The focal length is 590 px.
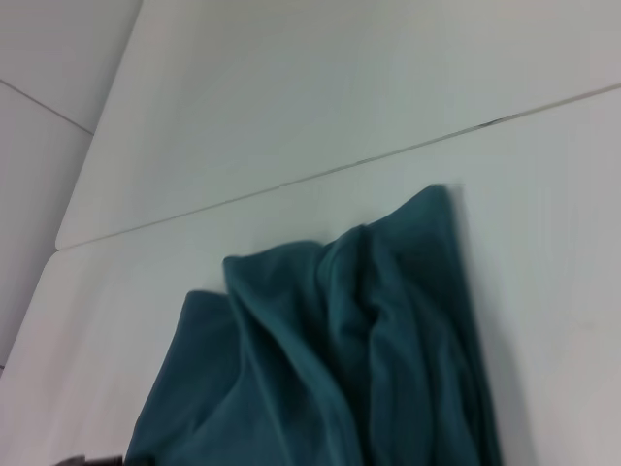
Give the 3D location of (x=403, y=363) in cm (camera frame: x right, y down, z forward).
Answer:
(5.0, 7.3, 33.6)

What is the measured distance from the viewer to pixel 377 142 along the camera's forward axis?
1.553ft

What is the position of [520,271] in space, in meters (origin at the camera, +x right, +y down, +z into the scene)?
(0.118, 0.020, 0.341)

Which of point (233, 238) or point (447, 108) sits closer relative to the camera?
point (447, 108)

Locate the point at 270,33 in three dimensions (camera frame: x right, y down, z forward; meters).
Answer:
(-0.052, -0.232, 0.677)

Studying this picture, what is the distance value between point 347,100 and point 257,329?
22.6 cm

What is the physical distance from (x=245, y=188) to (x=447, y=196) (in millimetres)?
239

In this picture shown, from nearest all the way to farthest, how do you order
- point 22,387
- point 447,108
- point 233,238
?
point 447,108 < point 233,238 < point 22,387

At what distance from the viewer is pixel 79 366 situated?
663mm

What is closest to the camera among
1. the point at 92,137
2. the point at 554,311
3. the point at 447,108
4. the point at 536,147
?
the point at 554,311

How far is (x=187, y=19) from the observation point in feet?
2.881

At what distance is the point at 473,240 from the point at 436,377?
93mm

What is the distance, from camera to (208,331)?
0.503 metres

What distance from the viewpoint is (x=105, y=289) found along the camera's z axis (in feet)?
2.292

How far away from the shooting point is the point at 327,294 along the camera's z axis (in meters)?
0.406

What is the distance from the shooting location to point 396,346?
341mm

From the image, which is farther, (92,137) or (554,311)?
(92,137)

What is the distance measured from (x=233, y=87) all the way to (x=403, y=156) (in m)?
0.310

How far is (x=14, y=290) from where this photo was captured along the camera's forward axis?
0.882 m

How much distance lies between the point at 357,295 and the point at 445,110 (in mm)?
156

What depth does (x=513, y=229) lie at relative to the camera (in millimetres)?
356

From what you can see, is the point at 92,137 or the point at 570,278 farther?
the point at 92,137

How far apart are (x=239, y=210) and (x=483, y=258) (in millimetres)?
276
